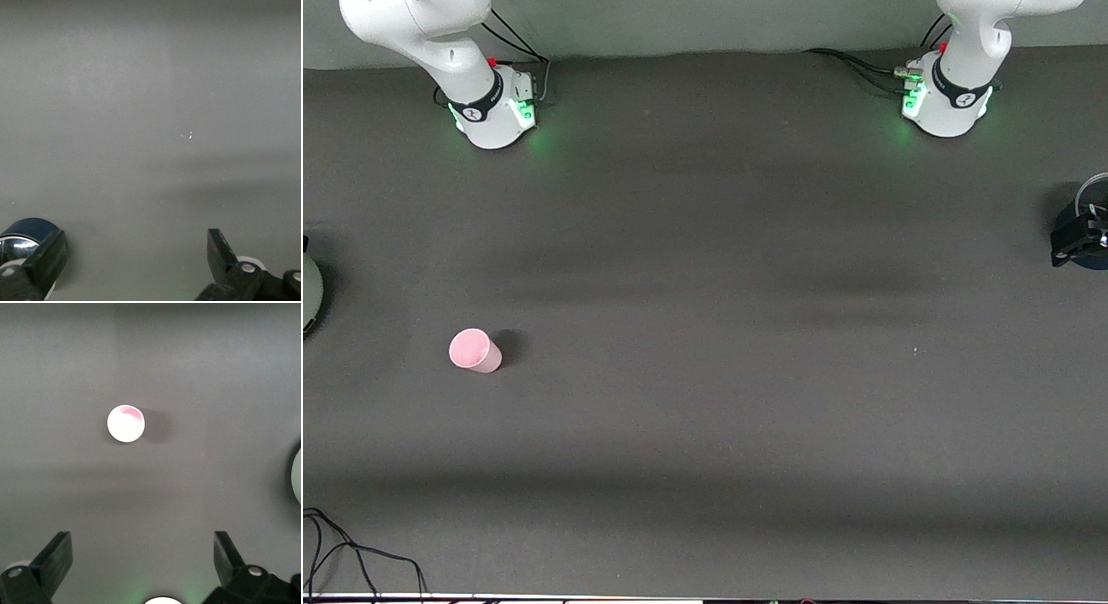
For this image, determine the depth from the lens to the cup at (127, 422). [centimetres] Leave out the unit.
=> 55.5
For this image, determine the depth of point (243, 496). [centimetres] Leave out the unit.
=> 60.3
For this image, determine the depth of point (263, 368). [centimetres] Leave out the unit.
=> 53.4
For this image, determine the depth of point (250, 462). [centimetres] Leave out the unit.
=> 58.2
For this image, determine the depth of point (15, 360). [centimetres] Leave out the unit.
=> 57.4
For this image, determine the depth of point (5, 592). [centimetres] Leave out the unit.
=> 9.4
